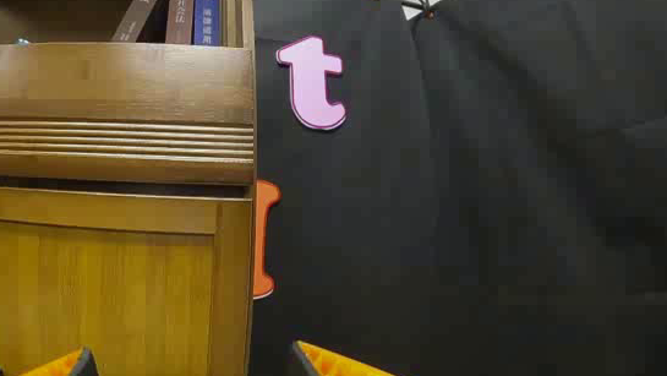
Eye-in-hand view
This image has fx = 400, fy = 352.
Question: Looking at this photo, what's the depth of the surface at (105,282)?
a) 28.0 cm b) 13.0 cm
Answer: a)

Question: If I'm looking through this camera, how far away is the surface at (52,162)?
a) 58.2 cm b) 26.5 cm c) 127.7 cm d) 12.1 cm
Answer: b)

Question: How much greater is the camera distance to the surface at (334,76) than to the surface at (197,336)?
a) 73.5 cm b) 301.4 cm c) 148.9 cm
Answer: a)

